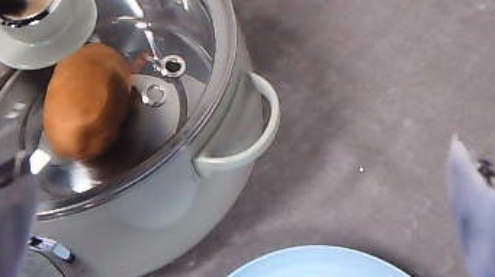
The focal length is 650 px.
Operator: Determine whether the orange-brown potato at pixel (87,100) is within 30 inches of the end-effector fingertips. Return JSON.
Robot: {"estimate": true}
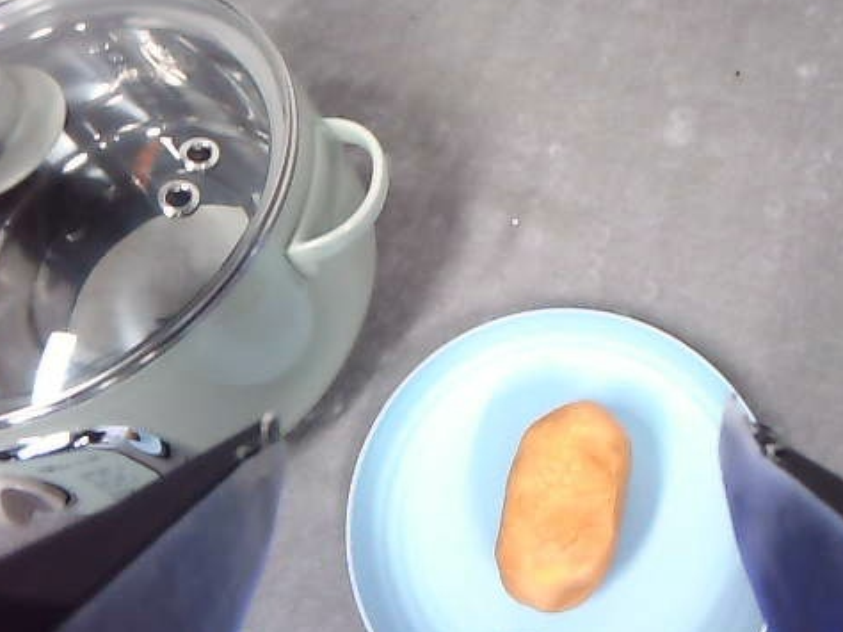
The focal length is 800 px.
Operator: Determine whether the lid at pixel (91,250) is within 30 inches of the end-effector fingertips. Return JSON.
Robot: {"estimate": true}
